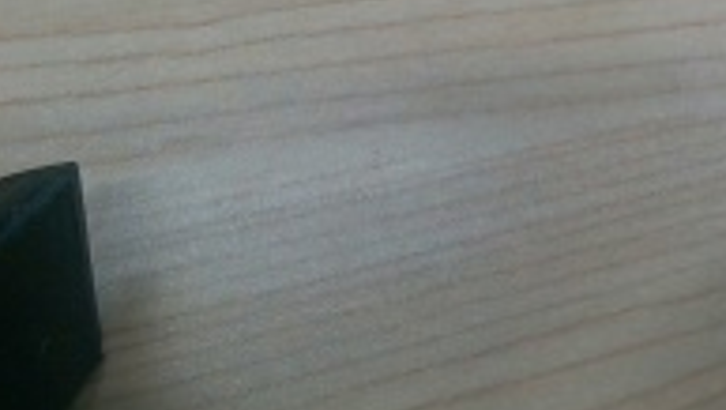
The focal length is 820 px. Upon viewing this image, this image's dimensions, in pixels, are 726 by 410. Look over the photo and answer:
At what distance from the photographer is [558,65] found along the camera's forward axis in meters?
0.113

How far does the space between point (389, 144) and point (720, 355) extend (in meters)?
0.049

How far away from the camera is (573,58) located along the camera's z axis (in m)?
0.113

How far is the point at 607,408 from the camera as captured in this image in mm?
95

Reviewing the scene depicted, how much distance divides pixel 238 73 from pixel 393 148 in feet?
0.081

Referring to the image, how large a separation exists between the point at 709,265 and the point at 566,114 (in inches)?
1.07

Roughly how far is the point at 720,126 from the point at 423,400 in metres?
0.055

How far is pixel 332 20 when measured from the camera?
0.385ft

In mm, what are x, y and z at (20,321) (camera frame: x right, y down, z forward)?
(-30, 10, 76)

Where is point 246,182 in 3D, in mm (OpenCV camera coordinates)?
(-15, -3, 108)

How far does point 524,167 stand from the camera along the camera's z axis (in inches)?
4.22

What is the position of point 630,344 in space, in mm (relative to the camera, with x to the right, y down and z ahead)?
(32, 17, 98)

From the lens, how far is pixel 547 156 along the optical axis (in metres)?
0.108

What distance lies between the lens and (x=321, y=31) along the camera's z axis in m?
0.117

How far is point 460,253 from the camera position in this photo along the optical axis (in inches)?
4.06

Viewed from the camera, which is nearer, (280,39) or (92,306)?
(92,306)

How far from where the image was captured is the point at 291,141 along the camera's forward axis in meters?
0.110

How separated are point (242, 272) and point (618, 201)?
4.9 centimetres
